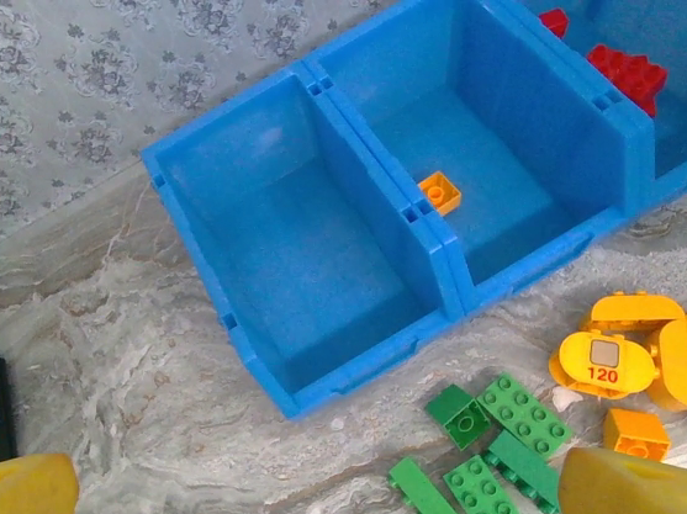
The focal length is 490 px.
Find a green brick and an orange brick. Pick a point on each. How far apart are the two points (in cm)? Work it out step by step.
Green brick: pixel (506, 399), depth ~ 36.4 cm
Orange brick: pixel (632, 432), depth ~ 33.4 cm
Difference in the image plane ~ 7.8 cm
Depth difference = 36.4 - 33.4 = 3.0 cm
Distance = sqrt(difference in the image plane**2 + depth difference**2) = sqrt(7.8**2 + 3.0**2) = 8.4 cm
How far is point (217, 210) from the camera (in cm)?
47.8
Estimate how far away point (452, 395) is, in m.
0.373
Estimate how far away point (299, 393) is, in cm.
35.8
